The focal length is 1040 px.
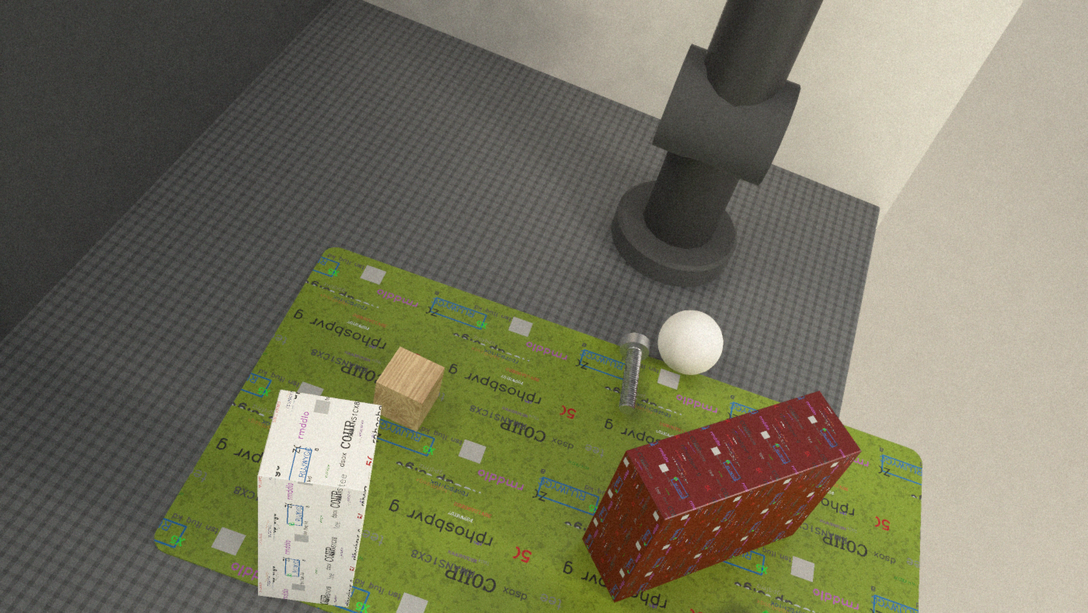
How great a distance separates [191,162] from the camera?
1.138 meters

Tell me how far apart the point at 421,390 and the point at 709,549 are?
0.292 m

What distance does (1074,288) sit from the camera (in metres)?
2.325

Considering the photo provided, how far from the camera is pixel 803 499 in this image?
91.3 cm

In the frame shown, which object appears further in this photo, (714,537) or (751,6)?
(751,6)

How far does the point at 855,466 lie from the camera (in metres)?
1.059

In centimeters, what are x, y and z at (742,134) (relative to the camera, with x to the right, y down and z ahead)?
(19.4, -16.9, 101.9)

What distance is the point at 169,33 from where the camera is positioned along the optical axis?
101.7 centimetres

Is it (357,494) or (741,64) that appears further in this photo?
(741,64)

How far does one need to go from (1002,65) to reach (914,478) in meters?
2.180

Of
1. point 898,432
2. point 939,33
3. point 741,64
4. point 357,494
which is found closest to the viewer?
point 357,494

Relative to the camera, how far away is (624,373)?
41.46 inches

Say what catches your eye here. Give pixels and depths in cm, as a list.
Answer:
- ball (690, 342): 104.1 cm
- box (716, 492): 81.9 cm

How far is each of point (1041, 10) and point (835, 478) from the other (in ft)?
8.989

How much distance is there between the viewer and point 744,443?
0.856 m

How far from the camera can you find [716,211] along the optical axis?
3.692 feet

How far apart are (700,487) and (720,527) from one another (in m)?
0.070

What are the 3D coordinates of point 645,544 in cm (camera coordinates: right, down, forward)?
(8.1, 19.0, 83.1)
